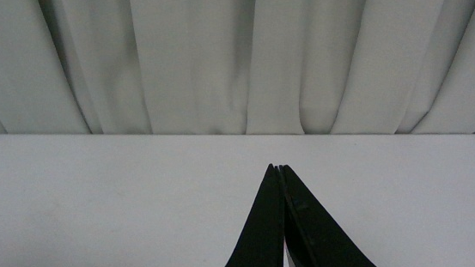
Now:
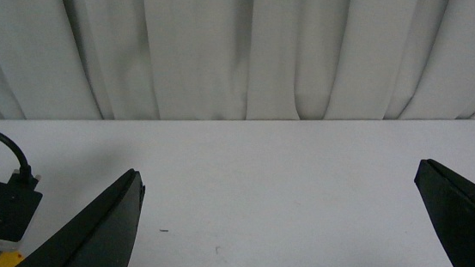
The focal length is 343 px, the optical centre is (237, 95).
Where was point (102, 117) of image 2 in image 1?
[90, 131]
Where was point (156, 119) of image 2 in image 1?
[148, 134]
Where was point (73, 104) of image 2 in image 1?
[57, 117]
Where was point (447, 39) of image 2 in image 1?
[471, 50]
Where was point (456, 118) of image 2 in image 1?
[474, 132]
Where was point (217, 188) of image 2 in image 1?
[214, 217]
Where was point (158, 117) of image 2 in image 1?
[150, 131]
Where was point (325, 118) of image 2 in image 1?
[332, 132]
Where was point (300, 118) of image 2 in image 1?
[304, 132]
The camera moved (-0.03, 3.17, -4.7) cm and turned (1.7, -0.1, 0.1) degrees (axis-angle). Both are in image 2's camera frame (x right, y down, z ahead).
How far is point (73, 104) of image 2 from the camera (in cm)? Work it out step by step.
Match in image 1: (57, 117)
Lens distortion: small
Without the rotation = (57, 117) rotated by (-1.7, 0.1, -0.1) degrees = (57, 128)
Shift in y = 128 - 104 = 24 px
Pixels from centre = 128 - 95 = 33 px
Depth = (focal length · move down - pixels from centre · move ahead) / shift = (343 · 3.17 - 33 · (-4.7)) / 24 = (1087.31 - (-155.1)) / 24 = 1242.41 / 24 = 51.8 cm
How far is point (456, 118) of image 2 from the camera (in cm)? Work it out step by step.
Match in image 1: (474, 132)
Lens distortion: small
Without the rotation = (474, 132) rotated by (-1.7, 0.1, -0.1) degrees = (476, 142)
Shift in y = 142 - 118 = 24 px
Pixels from centre = 142 - 95 = 47 px
Depth = (focal length · move down - pixels from centre · move ahead) / shift = (343 · 3.17 - 47 · (-4.7)) / 24 = (1087.31 - (-220.9)) / 24 = 1308.21 / 24 = 54.5 cm
